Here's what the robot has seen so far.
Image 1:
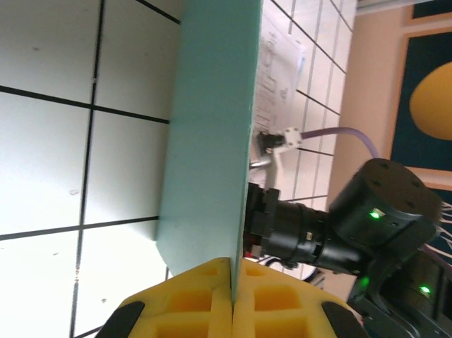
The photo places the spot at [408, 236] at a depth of 8.5 inches.
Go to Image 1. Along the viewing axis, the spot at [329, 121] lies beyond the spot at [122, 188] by 15.2 inches.
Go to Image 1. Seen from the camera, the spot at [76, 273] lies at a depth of 9.1 inches.
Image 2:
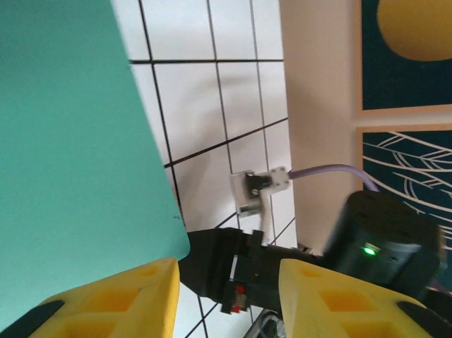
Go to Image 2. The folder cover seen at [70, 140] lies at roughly 7.6 inches from the camera.
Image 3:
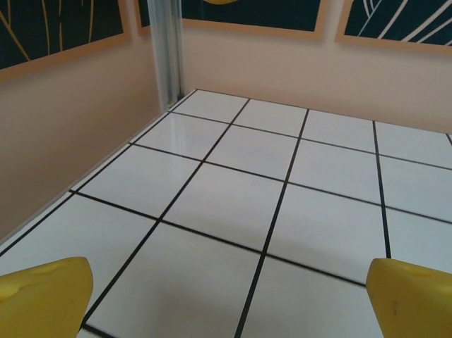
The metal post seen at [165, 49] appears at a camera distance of 18.0 inches.
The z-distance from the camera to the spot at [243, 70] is 18.6 inches.
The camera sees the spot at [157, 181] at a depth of 12.0 inches.
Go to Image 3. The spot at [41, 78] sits 11.3 inches from the camera.
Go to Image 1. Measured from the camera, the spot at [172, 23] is 10.6 inches away.
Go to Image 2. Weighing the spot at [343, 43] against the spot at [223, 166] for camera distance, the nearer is the spot at [223, 166].
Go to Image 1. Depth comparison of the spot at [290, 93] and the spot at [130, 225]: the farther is the spot at [290, 93].
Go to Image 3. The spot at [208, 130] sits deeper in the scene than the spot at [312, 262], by 6.5 inches.
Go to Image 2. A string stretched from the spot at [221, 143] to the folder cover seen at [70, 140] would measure 7.5 inches.
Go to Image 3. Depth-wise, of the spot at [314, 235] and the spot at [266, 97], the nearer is the spot at [314, 235].
